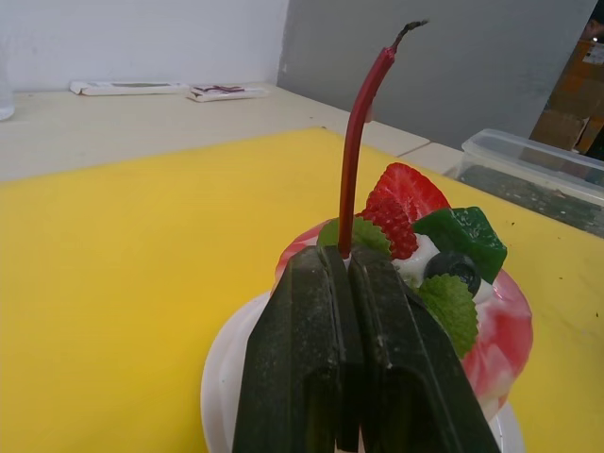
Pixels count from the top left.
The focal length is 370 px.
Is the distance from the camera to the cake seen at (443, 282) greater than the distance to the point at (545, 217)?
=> No.
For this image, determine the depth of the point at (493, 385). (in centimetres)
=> ~9.7 cm.
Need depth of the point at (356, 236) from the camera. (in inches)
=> ~4.0 in.
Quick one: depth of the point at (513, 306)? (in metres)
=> ~0.109 m.
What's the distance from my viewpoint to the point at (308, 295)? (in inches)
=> ~2.6 in.
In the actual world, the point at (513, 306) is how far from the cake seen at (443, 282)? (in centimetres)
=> ~3.2 cm.
